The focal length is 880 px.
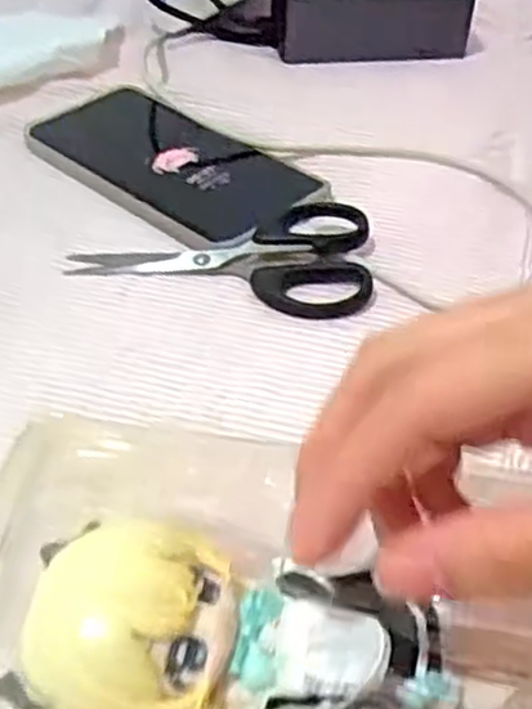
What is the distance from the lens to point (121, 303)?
387 mm

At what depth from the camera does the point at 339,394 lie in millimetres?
193

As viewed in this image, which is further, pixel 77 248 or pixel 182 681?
pixel 77 248

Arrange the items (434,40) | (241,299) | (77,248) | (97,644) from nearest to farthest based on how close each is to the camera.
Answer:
(97,644) < (241,299) < (77,248) < (434,40)

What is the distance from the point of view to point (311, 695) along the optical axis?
0.638 feet

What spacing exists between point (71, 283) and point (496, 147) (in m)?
0.260

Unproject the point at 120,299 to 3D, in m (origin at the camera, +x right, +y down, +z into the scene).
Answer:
(-0.063, -0.024, 0.388)

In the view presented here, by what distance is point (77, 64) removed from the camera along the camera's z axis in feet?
1.740

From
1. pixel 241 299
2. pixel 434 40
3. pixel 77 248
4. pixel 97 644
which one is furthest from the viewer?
pixel 434 40

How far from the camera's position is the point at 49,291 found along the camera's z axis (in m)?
0.397

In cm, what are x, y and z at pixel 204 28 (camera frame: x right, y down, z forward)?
(-4.1, -21.7, 58.7)

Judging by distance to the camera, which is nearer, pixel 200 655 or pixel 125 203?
pixel 200 655

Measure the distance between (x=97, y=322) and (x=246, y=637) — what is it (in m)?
0.209

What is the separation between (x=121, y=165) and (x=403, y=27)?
0.235m

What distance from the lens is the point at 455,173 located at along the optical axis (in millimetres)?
462

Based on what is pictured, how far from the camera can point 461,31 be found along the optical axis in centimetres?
57.6

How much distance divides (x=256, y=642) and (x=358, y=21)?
470mm

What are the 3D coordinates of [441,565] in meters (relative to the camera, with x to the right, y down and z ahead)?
(0.034, 0.041, 0.169)

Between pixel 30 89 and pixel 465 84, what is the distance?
0.897 ft

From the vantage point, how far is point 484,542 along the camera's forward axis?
0.548ft

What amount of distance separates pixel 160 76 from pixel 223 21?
7.7 centimetres

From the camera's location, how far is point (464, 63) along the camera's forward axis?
58.4 centimetres
